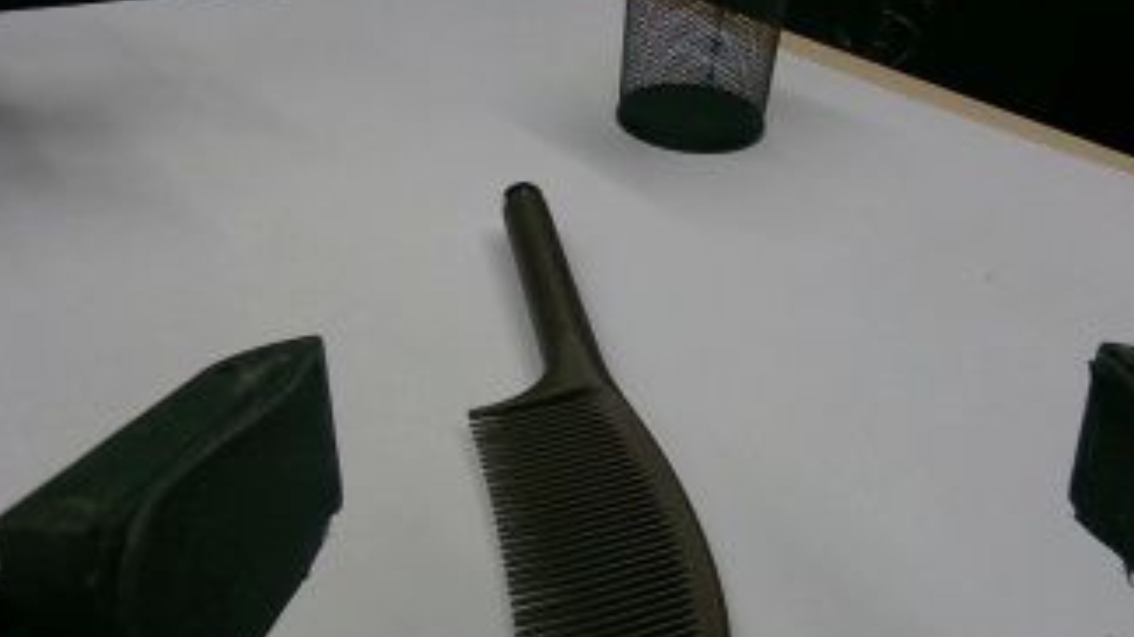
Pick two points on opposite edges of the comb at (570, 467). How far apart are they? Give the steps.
Actual span ≈ 4.7 cm
Opposite edges: (487, 483), (659, 451)
Span in the image = √((659 - 487)² + (483 - 451)²) = 175 px
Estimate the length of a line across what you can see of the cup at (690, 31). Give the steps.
Actual span ≈ 7.7 cm
Opposite edges: (626, 28), (779, 37)
Span in the image = √((779 - 626)² + (37 - 28)²) = 153 px
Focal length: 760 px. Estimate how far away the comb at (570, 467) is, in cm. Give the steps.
Distance from the camera = focal length · actual span / span in the image = 760 · 4.7 / 175 = 20.4 cm
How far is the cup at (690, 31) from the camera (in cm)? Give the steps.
Distance from the camera = focal length · actual span / span in the image = 760 · 7.7 / 153 = 38.2 cm
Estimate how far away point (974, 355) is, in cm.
27.8
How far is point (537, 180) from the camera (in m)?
0.359
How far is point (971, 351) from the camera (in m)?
0.280
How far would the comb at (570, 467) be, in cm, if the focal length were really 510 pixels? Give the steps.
Distance from the camera = focal length · actual span / span in the image = 510 · 4.7 / 175 = 13.7 cm
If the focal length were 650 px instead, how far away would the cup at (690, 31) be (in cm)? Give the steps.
Distance from the camera = focal length · actual span / span in the image = 650 · 7.7 / 153 = 32.7 cm
